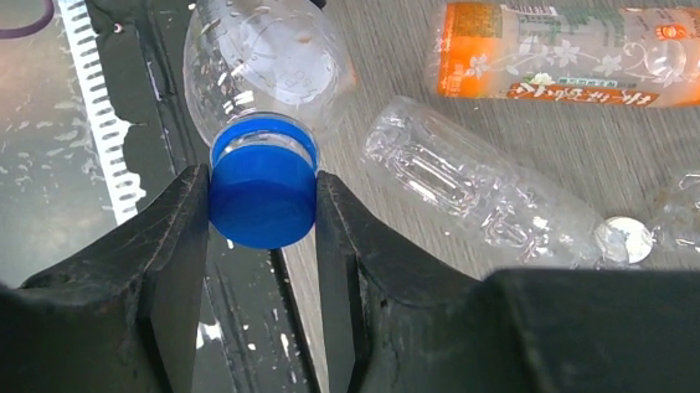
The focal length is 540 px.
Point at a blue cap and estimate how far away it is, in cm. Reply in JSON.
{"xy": [262, 179], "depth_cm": 13.9}
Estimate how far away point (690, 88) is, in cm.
30.7
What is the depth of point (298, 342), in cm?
43.1
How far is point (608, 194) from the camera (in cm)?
37.0
